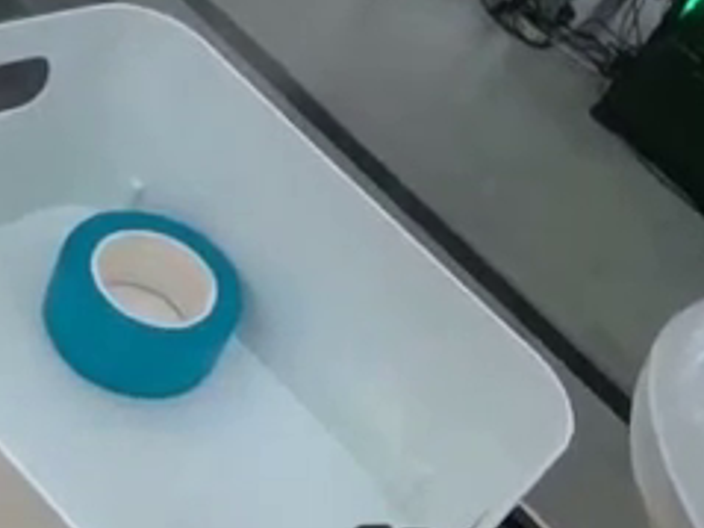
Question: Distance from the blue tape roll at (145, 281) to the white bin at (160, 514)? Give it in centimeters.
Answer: 7.9

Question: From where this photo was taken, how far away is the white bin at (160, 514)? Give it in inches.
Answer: 11.6

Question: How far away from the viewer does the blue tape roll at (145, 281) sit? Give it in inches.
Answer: 12.5

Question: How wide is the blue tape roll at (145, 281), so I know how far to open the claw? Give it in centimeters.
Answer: 6.0

